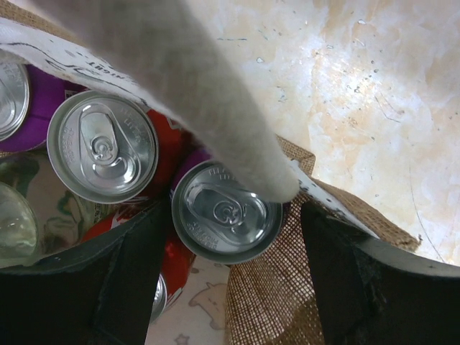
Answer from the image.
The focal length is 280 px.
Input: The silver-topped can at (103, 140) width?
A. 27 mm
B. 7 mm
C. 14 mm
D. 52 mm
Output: D. 52 mm
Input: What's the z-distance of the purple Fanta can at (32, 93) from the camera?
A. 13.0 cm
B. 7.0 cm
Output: A. 13.0 cm
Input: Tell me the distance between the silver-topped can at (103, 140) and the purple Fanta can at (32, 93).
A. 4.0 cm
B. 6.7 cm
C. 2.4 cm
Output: A. 4.0 cm
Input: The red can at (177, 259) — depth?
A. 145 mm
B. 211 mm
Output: A. 145 mm
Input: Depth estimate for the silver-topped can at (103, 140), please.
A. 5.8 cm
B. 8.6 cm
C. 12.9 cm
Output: C. 12.9 cm
